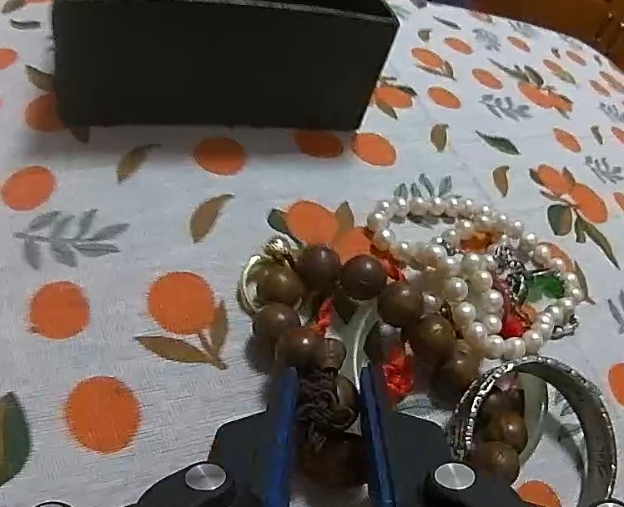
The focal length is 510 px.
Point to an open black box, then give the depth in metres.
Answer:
(214,59), 0.177 metres

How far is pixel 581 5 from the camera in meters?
1.32

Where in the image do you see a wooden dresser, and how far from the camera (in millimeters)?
(623, 17), 1187 millimeters

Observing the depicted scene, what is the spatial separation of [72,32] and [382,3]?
12.0cm

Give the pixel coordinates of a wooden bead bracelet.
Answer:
(364, 278)

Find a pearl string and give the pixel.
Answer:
[465,268]

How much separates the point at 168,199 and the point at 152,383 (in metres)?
0.07

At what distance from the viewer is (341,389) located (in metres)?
0.12

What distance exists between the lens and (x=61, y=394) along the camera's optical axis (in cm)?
12.4

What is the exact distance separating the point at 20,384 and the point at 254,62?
137 mm

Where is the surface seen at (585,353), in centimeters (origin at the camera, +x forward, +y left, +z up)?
(17.6, -10.5, -3.9)

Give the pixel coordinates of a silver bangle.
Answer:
(590, 418)

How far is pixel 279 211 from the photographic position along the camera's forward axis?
184mm

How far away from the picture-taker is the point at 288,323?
14.0 cm

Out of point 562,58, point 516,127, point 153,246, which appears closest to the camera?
point 153,246

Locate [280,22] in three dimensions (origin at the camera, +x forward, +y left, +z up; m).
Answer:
(0.170, 0.012, 0.082)

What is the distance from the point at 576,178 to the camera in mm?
251

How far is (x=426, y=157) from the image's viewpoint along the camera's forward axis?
0.23m

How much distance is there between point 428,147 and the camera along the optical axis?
0.23 m

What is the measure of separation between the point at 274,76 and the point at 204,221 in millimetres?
64

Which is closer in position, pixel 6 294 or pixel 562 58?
pixel 6 294

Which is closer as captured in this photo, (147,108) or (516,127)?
(147,108)
